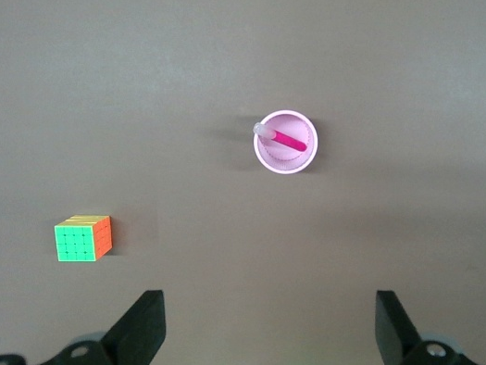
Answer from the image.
1. How far are the pincers' tips from the pink marker seen at column 283, row 137?
The gap is 39.4 centimetres.
